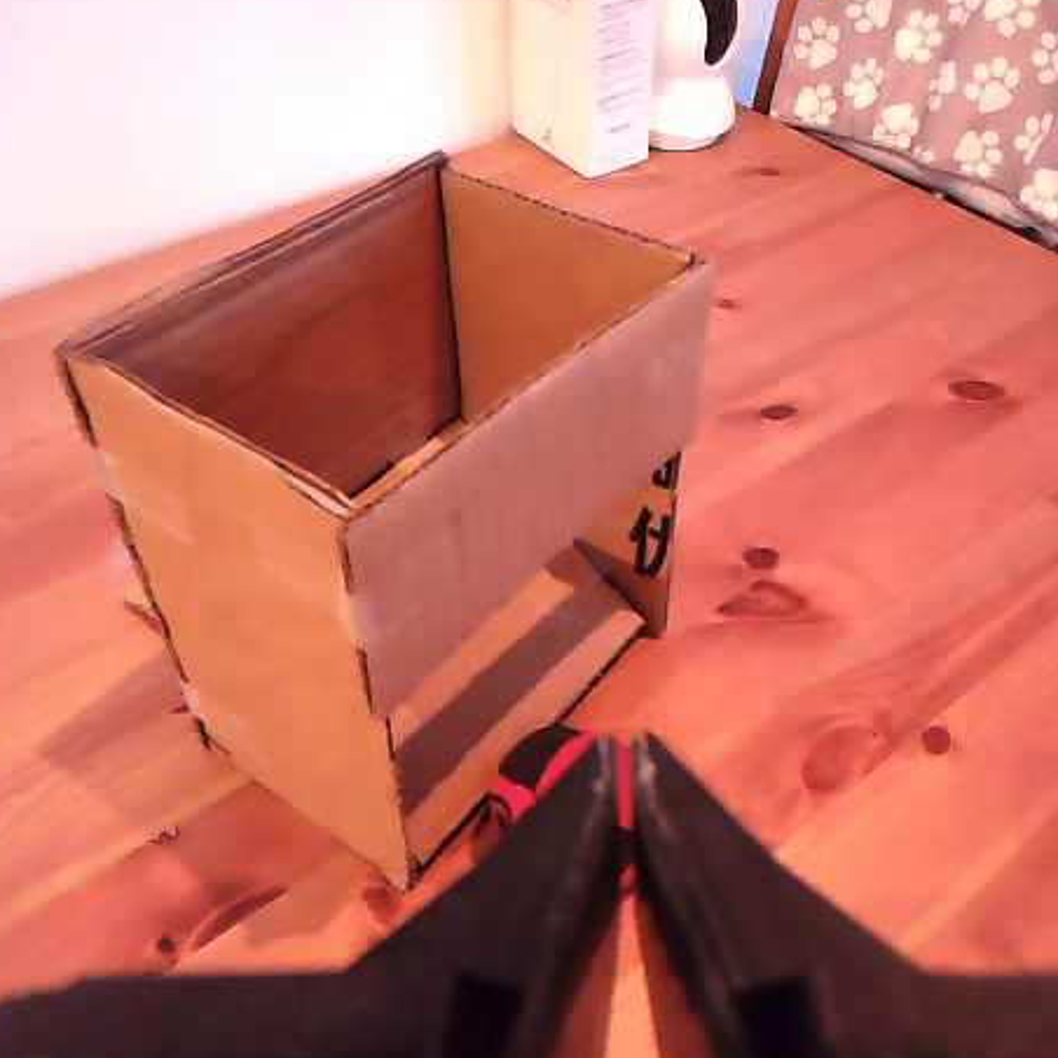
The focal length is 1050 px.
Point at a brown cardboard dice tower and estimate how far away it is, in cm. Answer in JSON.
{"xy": [389, 438], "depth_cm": 40.2}
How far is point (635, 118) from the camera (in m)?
0.692
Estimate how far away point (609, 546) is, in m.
0.410
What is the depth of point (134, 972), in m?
0.334
